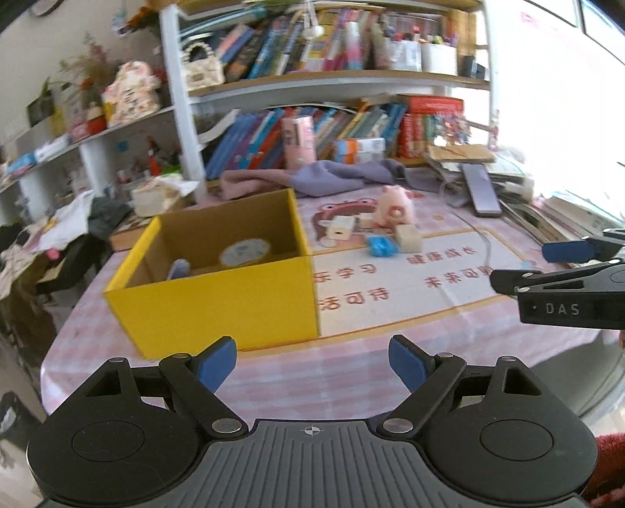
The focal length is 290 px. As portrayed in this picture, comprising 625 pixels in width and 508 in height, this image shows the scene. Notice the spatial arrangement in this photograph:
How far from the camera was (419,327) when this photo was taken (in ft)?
1.13

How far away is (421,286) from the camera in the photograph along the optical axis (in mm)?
407

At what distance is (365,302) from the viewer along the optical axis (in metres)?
0.39

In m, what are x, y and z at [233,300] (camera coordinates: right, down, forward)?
(-0.083, 0.031, 0.292)

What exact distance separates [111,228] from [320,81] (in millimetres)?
746

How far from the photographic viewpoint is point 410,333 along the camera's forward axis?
13.33 inches

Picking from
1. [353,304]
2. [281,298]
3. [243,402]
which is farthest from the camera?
[353,304]

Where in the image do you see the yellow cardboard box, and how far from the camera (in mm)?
(219,309), 296 mm

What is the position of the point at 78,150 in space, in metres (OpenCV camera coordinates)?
(-0.986, -0.501, 0.842)

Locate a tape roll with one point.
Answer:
(245, 252)

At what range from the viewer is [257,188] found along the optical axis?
0.72 meters

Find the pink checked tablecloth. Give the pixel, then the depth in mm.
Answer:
(313, 375), 325 mm

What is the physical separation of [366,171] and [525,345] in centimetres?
57.8

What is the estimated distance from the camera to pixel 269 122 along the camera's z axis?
76.5 centimetres

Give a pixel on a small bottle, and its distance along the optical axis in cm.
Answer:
(179,270), 44.6 cm

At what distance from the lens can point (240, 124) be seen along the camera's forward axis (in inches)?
30.03

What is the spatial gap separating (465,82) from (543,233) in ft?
1.76

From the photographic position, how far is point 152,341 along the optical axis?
12.19 inches

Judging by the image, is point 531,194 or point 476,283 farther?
point 531,194

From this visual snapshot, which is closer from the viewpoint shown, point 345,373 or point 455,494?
point 455,494

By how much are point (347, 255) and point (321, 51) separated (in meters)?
0.62
